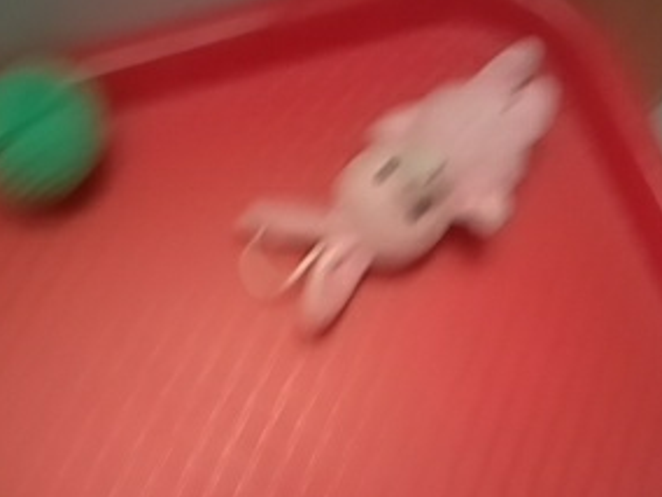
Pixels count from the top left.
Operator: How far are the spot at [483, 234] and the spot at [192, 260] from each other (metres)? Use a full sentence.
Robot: The vector from the spot at [483, 234] to the spot at [192, 260] has a length of 0.097 m.
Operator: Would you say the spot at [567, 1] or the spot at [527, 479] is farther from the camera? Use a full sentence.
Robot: Looking at the spot at [567, 1] and the spot at [527, 479], the one further back is the spot at [567, 1].
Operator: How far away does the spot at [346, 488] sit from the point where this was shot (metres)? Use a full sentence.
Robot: Looking through the camera, the spot at [346, 488] is about 0.226 m away.
